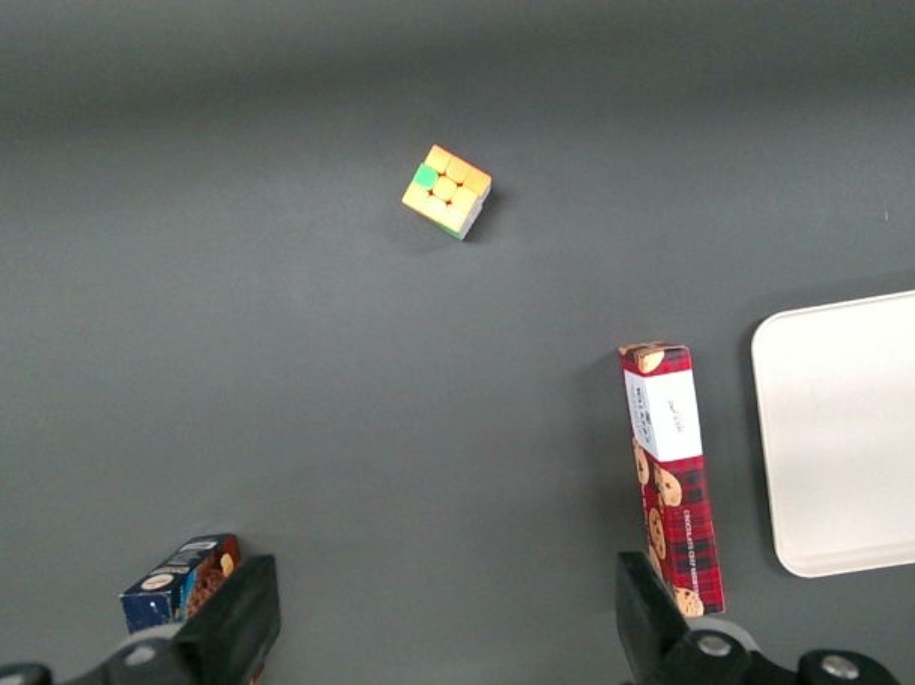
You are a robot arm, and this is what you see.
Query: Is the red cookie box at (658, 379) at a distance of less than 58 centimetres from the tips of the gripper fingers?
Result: yep
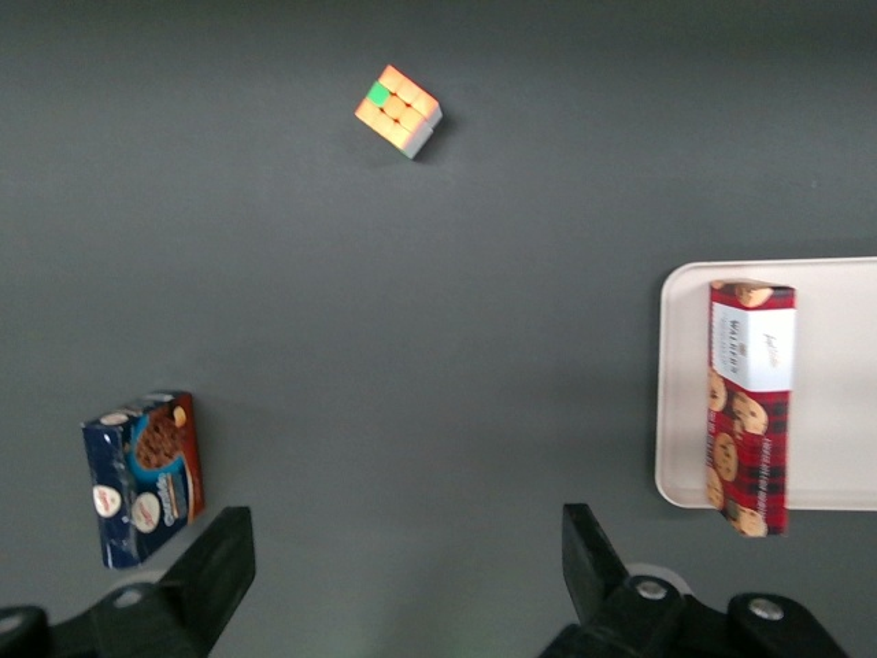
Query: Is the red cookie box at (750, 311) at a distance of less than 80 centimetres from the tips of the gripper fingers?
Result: yep
